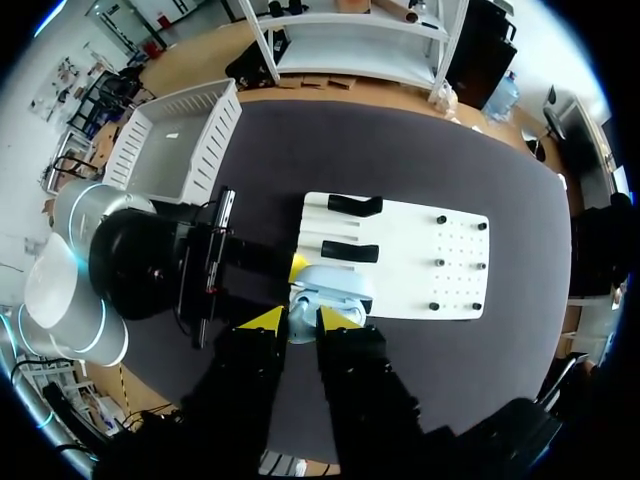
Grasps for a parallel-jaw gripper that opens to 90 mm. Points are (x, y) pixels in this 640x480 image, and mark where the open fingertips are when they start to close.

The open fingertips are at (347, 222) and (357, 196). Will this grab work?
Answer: Yes

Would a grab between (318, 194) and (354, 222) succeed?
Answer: No

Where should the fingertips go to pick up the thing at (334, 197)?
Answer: [[352, 223], [355, 193]]

